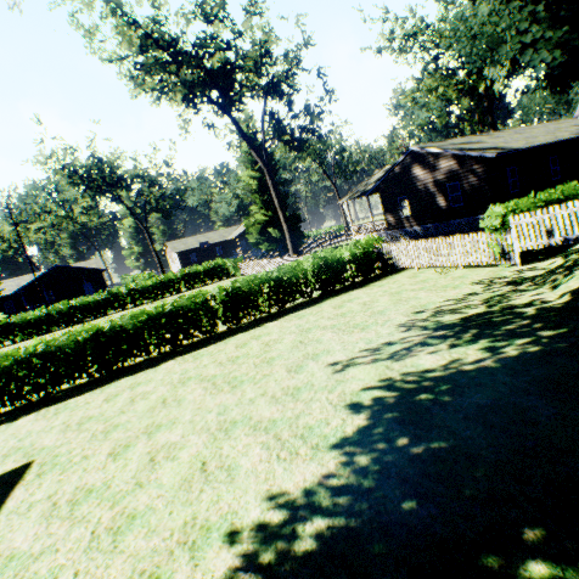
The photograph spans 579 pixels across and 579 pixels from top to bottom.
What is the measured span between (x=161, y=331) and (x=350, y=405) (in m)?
9.74

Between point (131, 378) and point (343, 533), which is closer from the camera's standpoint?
point (343, 533)

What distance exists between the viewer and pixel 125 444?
8156 millimetres

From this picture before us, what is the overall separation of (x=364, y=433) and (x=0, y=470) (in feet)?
25.8

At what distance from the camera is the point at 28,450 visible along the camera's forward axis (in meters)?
9.39

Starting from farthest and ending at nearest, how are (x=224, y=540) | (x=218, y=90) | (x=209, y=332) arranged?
1. (x=218, y=90)
2. (x=209, y=332)
3. (x=224, y=540)

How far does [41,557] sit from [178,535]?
77.1 inches

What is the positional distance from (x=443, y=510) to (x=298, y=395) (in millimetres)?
4197

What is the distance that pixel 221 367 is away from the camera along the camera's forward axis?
37.3ft

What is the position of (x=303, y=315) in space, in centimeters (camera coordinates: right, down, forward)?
(61, 101, 1500)

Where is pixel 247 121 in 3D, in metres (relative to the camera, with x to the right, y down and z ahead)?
(-4.34, -18.34, 42.99)

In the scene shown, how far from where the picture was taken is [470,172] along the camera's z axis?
2386 cm

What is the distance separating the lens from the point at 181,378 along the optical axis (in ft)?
37.5

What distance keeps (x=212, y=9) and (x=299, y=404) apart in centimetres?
2389

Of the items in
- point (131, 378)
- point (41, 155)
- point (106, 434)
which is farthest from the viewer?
point (41, 155)

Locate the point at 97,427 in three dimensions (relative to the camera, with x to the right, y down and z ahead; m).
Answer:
(-4.42, 3.23, 9.56)

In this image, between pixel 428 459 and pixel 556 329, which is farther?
pixel 556 329

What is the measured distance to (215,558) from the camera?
14.6 ft

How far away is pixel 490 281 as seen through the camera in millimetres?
12281

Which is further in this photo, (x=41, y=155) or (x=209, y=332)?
(x=41, y=155)

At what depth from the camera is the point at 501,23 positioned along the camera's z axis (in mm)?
23323

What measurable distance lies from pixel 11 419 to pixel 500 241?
659 inches

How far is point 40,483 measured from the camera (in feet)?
24.9
